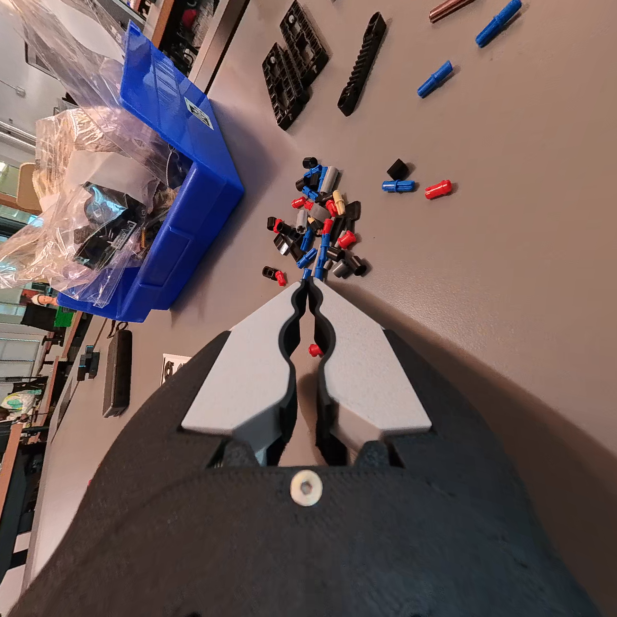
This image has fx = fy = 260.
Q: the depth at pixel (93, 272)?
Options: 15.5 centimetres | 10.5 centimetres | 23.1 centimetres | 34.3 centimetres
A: 23.1 centimetres
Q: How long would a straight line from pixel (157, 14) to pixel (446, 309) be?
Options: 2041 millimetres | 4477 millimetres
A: 2041 millimetres
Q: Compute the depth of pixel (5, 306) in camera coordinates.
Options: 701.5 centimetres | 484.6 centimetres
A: 484.6 centimetres
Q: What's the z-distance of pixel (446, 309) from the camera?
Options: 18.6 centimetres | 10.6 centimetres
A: 10.6 centimetres
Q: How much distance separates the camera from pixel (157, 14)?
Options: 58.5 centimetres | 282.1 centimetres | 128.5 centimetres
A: 128.5 centimetres
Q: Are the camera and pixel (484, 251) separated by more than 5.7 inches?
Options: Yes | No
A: No
